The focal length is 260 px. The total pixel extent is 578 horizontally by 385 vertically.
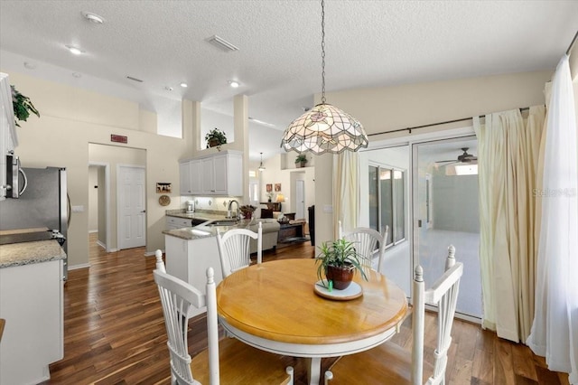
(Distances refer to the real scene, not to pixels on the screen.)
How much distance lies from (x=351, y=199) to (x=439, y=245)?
1.20 meters

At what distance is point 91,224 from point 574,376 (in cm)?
1048

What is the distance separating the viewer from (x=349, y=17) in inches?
82.7

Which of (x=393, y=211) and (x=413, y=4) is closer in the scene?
(x=413, y=4)

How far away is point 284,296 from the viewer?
153 centimetres

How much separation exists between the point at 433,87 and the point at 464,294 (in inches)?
95.6

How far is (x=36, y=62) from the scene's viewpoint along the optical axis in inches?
151

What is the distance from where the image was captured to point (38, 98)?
4.24m

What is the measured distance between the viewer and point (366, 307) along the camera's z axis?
1393 mm

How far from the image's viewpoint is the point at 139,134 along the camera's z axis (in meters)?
5.37

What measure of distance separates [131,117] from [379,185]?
5101mm

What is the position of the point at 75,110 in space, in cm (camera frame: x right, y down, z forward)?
(-387, -148, 464)

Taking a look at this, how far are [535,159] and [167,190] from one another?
6.18 metres

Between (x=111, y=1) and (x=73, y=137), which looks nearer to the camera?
(x=111, y=1)

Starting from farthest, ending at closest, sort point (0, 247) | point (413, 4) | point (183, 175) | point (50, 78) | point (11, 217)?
1. point (183, 175)
2. point (50, 78)
3. point (11, 217)
4. point (0, 247)
5. point (413, 4)

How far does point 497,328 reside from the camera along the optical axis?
96.7 inches

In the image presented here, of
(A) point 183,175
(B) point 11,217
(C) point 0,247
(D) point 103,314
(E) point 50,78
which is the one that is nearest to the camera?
(C) point 0,247

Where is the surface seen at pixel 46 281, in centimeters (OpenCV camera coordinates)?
(-176, 64, 186)

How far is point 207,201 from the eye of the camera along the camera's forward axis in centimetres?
611

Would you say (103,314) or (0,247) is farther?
(103,314)

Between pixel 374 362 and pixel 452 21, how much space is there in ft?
7.78

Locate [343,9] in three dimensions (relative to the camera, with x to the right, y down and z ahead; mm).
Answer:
(431, -1444, 2025)

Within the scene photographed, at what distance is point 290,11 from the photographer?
217cm
